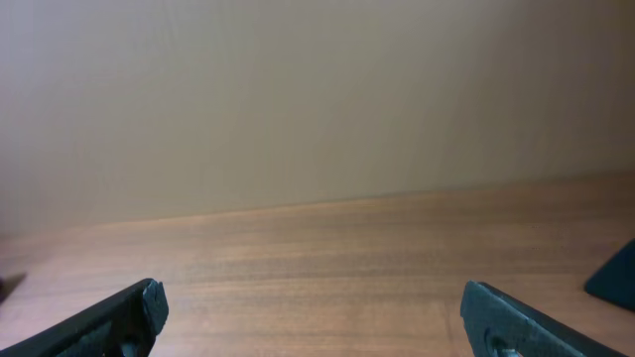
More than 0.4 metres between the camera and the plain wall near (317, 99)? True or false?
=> True.
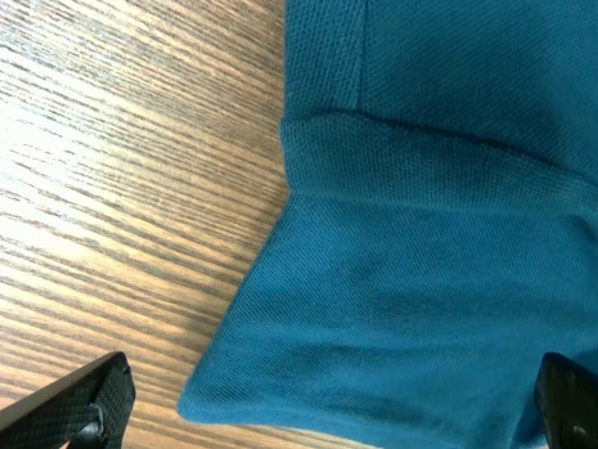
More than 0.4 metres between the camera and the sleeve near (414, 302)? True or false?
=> False.
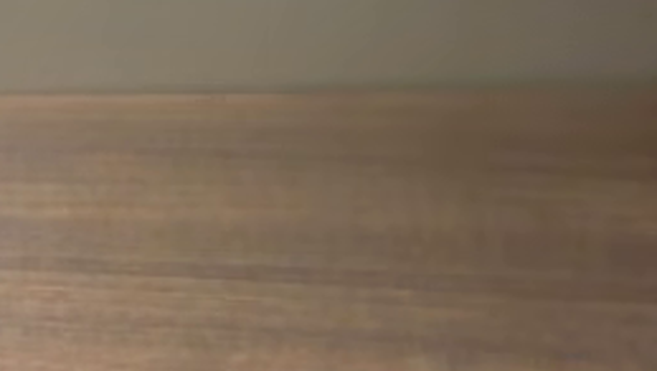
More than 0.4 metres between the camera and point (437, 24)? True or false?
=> True.
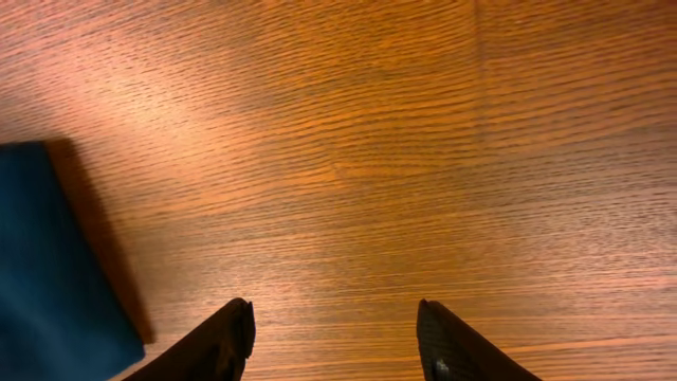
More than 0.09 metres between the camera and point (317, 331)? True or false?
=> True.
